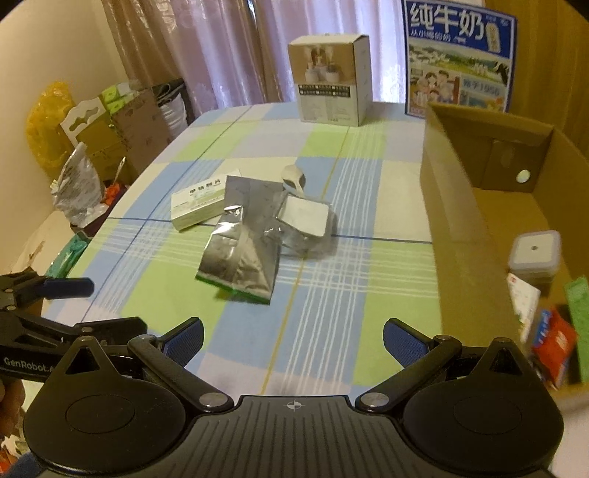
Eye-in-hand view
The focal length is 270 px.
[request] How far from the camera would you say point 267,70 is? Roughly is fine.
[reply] 123 cm
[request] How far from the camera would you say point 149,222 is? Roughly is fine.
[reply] 42 cm
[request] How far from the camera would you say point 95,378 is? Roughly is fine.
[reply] 5 cm
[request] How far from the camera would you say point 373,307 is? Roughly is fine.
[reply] 26 cm
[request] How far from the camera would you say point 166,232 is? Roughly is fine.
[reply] 39 cm
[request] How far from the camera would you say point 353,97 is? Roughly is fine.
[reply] 45 cm
